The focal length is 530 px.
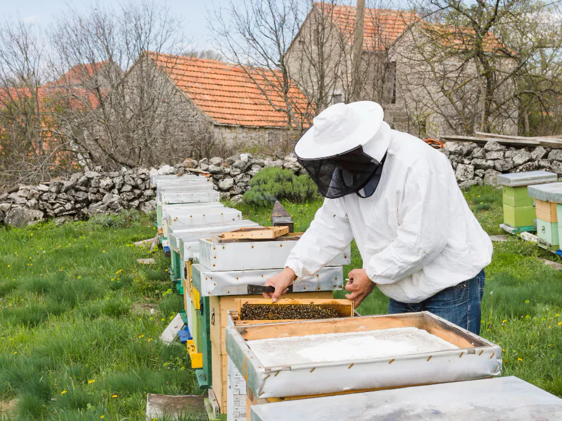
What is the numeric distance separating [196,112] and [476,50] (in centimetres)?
670

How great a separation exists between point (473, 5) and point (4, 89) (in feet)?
35.2

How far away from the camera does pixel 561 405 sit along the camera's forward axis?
1.12 metres

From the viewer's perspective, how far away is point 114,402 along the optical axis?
3.15 meters

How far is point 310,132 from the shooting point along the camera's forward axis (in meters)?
2.25

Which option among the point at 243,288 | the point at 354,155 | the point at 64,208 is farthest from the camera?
the point at 64,208

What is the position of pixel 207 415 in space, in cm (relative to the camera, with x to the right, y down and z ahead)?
(-40, 111, 288)

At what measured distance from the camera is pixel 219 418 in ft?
8.65

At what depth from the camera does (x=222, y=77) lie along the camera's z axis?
15.2 metres

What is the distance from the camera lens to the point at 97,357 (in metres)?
3.80

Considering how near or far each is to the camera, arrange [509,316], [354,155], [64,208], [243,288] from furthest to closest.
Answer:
[64,208], [509,316], [243,288], [354,155]

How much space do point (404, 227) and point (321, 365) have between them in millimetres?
979

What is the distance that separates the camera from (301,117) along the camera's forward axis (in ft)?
40.9

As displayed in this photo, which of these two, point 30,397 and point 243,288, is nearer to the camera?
point 243,288

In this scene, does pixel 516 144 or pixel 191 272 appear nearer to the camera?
pixel 191 272

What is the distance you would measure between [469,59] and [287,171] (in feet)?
17.1

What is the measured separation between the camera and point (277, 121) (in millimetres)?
13992

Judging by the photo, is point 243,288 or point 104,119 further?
point 104,119

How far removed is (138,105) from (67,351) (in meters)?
9.38

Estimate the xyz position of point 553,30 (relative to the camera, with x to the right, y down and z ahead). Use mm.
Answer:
(6005, -3971, 11799)

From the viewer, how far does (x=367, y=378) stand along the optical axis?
48.8 inches

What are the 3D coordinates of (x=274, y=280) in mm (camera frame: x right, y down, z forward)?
(-31, 308, 2350)

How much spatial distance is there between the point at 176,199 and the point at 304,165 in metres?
3.52
